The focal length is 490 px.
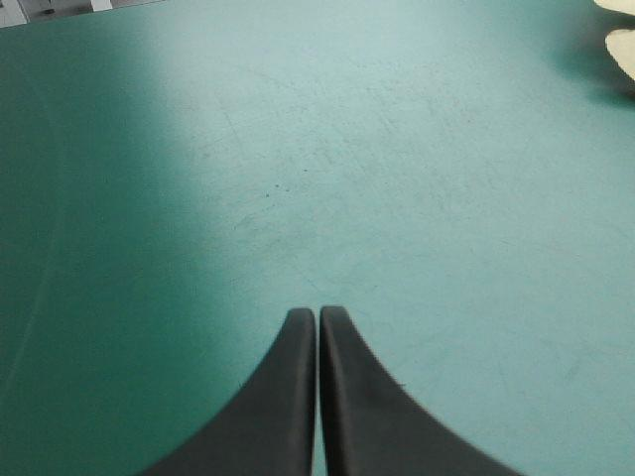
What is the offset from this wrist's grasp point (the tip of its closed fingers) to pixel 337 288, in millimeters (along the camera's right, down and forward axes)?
(15, 19, 211)

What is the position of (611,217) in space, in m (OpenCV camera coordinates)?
(0.216, 0.003, 0.359)

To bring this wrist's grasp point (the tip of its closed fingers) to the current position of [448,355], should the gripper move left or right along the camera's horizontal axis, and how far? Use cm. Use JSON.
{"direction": "right", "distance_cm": 7.9}

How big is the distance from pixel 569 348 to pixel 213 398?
209 millimetres

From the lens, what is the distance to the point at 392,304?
319 mm

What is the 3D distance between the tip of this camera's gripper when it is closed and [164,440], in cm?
19.3

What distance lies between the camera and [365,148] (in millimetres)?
434

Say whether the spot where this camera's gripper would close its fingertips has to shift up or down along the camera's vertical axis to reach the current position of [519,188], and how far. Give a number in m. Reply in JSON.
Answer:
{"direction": "up", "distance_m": 0.051}

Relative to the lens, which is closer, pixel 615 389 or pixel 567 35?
pixel 615 389

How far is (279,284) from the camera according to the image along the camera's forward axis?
337mm

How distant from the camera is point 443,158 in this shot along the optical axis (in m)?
0.417

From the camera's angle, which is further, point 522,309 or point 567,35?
point 567,35

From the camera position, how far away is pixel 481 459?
61 mm

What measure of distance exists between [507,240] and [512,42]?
0.302 m

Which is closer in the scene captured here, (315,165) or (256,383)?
(256,383)

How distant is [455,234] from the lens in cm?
35.7

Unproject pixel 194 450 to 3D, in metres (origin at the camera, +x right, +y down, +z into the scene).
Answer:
(-0.015, 0.030, 0.064)

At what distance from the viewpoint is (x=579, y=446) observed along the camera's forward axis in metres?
0.253

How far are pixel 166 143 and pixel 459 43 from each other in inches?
13.46

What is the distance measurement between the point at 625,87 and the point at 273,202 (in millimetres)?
357

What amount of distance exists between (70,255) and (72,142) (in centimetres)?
15.0

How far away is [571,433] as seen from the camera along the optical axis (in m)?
0.258

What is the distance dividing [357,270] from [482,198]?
119 mm

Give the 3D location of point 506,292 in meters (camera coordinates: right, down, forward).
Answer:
(0.125, 0.051, 0.320)

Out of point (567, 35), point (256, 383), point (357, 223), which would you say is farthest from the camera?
point (567, 35)

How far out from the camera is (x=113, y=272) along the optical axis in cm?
35.4

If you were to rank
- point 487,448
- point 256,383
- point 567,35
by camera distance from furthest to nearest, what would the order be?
point 567,35
point 487,448
point 256,383
